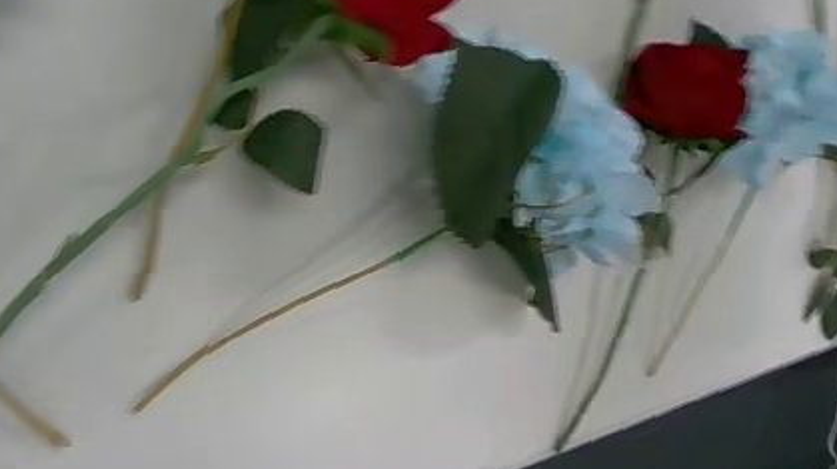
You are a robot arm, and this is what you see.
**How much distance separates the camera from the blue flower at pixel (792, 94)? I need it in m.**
0.533 meters.

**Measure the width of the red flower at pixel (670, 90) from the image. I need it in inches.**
Around 2.9 inches, I'd say.

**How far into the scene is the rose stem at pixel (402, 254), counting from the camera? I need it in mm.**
Depth: 432 millimeters.

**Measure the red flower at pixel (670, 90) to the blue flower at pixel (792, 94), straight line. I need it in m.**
My estimate is 0.103 meters.

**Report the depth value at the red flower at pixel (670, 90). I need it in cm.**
Somewhere near 49.5 centimeters.

